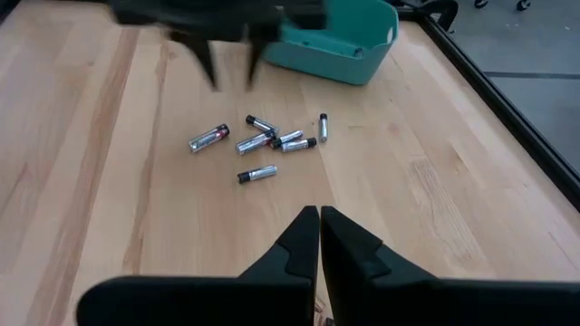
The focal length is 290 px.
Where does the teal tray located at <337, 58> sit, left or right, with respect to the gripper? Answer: right
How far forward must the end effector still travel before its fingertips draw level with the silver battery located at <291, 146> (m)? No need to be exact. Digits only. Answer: 0.23
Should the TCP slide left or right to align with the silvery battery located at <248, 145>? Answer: left
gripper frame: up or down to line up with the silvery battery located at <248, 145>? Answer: down
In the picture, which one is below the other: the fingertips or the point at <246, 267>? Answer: the point at <246, 267>
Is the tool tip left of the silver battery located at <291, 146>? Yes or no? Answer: no
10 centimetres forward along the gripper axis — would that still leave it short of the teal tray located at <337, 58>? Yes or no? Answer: yes
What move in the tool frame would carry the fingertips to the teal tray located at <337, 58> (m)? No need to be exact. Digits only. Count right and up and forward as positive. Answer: 0.05, 0.05, 0.34
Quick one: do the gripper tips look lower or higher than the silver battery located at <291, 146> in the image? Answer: lower
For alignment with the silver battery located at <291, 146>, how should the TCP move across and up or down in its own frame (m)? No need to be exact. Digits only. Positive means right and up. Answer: -0.01, -0.04
